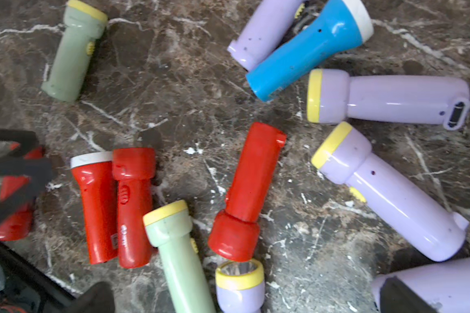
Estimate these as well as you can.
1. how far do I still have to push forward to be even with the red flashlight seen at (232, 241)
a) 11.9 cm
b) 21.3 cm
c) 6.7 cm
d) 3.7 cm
a
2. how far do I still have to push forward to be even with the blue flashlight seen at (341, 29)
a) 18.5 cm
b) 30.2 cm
a
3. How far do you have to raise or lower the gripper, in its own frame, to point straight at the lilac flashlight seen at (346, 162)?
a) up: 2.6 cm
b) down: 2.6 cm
b
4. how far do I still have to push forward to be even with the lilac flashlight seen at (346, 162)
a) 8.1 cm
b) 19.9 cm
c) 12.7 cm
c
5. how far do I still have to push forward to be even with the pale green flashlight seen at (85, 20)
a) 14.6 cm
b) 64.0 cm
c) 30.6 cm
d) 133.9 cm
c
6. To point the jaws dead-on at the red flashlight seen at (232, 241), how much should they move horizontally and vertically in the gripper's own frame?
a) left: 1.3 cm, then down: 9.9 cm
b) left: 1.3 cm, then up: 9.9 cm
a
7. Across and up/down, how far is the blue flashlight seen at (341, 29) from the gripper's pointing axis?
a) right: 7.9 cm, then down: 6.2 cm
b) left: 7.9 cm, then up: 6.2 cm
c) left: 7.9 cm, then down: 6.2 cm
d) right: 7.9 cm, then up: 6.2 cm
d
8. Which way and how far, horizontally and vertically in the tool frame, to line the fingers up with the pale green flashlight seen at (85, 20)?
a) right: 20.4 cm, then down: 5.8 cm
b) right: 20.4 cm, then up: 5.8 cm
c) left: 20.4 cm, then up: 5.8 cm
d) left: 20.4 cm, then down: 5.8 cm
c
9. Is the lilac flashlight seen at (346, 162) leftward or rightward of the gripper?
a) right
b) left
a
